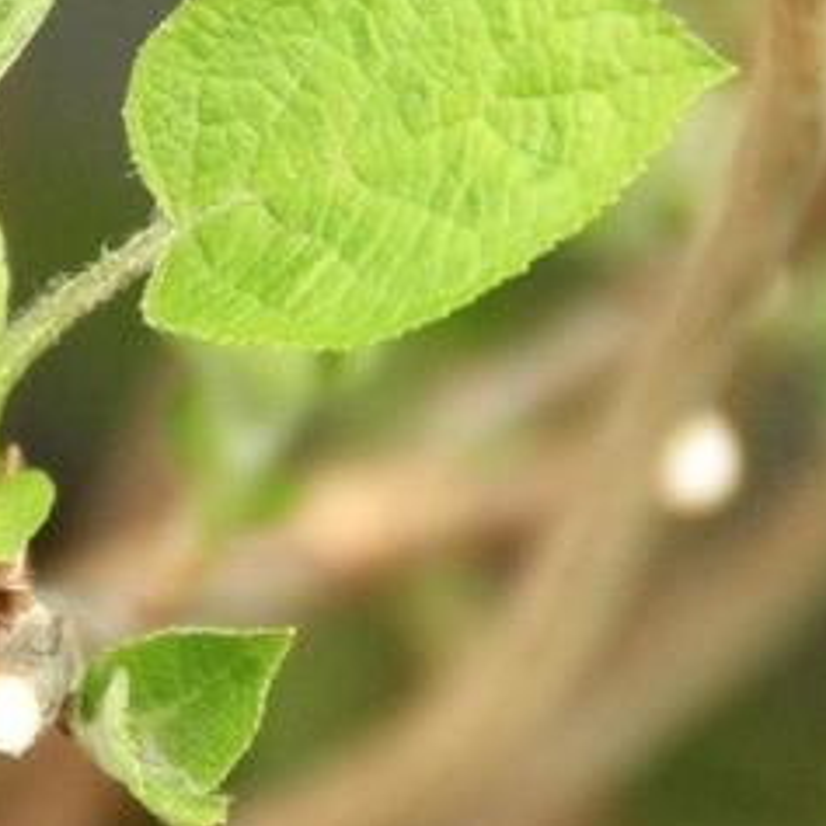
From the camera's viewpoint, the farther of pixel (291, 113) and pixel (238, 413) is pixel (238, 413).
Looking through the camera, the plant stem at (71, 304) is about 11.7 inches away.
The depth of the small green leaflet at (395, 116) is 11.5 inches.
